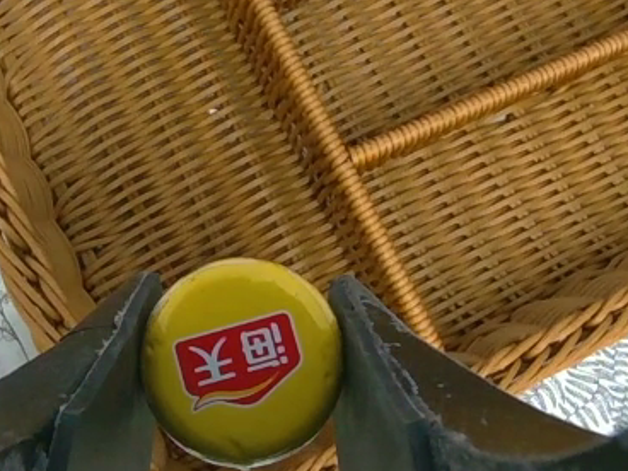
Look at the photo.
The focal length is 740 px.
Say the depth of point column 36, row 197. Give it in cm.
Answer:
The depth is 28.5 centimeters.
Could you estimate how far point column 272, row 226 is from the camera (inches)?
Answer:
It's about 13.1 inches away.
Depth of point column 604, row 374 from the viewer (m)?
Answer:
Roughly 0.359 meters.
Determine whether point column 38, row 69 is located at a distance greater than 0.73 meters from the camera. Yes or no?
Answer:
no
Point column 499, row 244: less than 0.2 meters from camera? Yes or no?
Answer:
no
